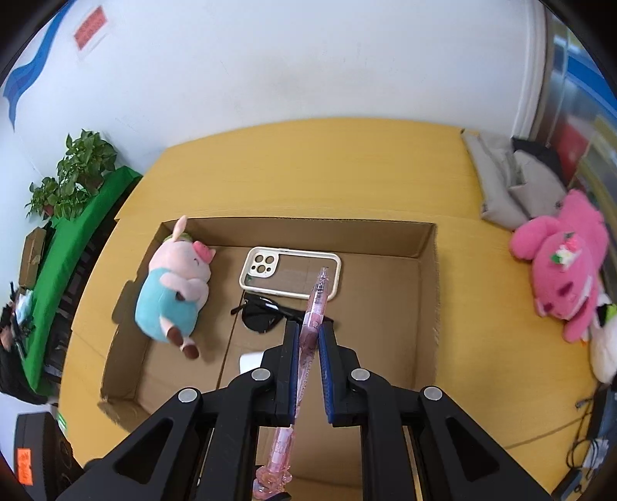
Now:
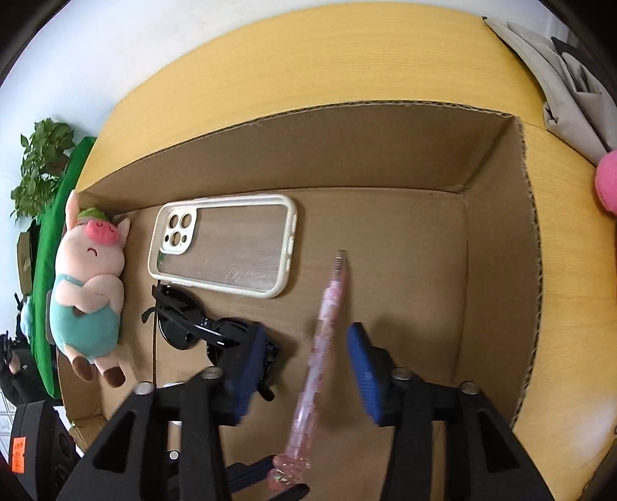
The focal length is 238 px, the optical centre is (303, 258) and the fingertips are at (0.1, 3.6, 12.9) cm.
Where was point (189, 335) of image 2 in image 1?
[270, 323]
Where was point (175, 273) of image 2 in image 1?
[262, 288]
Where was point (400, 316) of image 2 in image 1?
[387, 325]
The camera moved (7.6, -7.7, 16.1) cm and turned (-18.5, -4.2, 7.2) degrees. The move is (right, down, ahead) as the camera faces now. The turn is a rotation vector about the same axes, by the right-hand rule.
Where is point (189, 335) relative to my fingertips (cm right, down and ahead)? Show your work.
Match in image 1: (270, 323)
Lens distortion: too large to triangulate
Estimated depth ~ 17.2 cm
Right of the camera ~ -9.3 cm
Down from the camera ~ 6.3 cm
Offset = (right, down, depth) - fingertips = (-9.3, 6.3, 17.2) - (0.1, 3.6, 12.9) = (-9.4, 2.7, 4.3) cm
Would closing now pinch that exact spot? no
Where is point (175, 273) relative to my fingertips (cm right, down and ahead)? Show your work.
Match in image 1: (262, 288)
Lens distortion: too large to triangulate
Estimated depth ~ 19.9 cm
Right of the camera ~ -12.0 cm
Down from the camera ~ 1.4 cm
Offset = (right, down, depth) - fingertips = (-12.0, 1.4, 19.9) - (0.1, 3.6, 12.9) = (-12.1, -2.2, 7.0) cm
Would closing now pinch that exact spot? no
